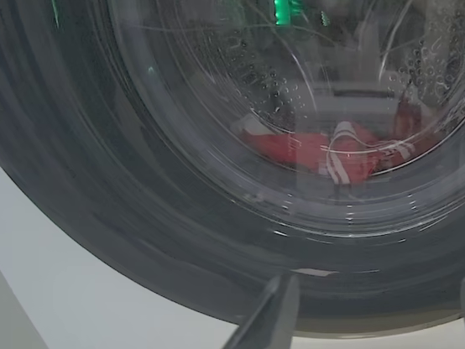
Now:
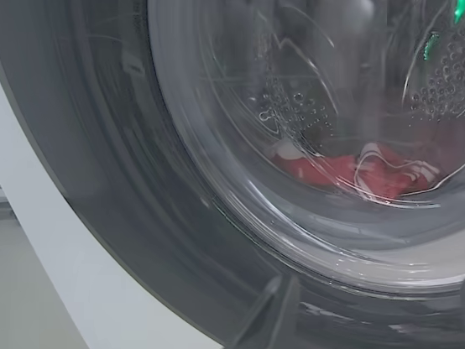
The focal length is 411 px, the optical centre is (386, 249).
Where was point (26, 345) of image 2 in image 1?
out of view
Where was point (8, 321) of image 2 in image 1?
out of view
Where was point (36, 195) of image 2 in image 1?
out of view
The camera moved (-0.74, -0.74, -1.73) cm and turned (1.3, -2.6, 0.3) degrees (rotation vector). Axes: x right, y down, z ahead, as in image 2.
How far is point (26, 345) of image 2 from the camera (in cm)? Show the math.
Same point in image 1: out of view, so can't triangulate
Estimated depth ≈ 64.0 cm
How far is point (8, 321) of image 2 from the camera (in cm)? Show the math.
Same point in image 1: out of view, so can't triangulate
Estimated depth ≈ 68.0 cm
